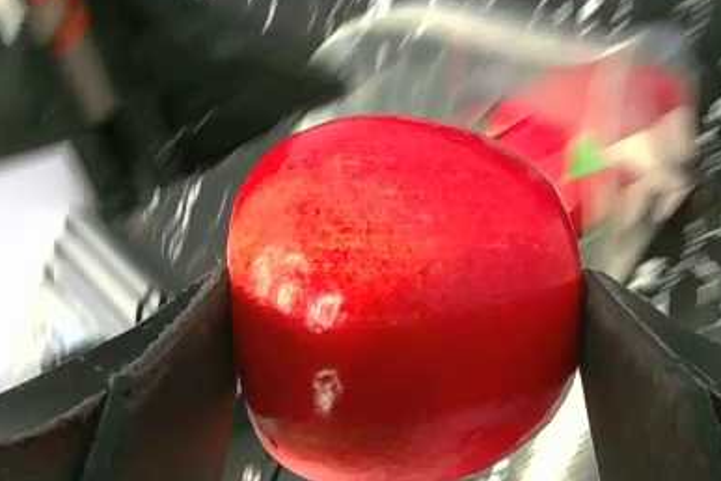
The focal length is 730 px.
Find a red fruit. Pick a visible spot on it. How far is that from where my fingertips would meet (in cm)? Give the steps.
Where the fingertips would meet: at (410, 287), depth ≈ 14.9 cm
Red fruit: at (405, 267), depth ≈ 11.9 cm
Forward = object depth - fingertip depth = 11.9 - 14.9 = -3.0 cm
Right of the fingertips ≈ 0.0 cm
Down from the fingertips ≈ -0.7 cm
Distance = √(forward² + right² + down²) = √((-3.0)² + 0.0² + (-0.7)²) = 3.1 cm
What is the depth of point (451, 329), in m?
0.119
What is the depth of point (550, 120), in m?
0.375
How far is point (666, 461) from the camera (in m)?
0.092
